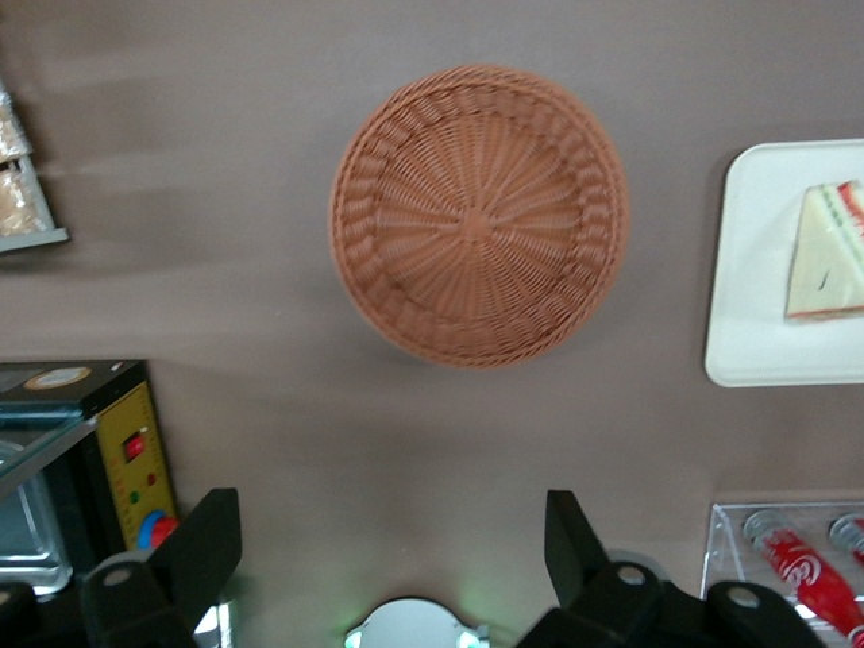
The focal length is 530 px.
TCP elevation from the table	439 millimeters
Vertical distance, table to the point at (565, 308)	41 millimeters
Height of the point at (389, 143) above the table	32 millimeters
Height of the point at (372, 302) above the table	46 millimeters
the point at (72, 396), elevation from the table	112 millimeters
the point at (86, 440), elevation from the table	125 millimeters
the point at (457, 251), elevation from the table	16 millimeters
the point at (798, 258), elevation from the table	0 millimeters
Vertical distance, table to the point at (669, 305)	0 millimeters
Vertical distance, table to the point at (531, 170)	18 millimeters
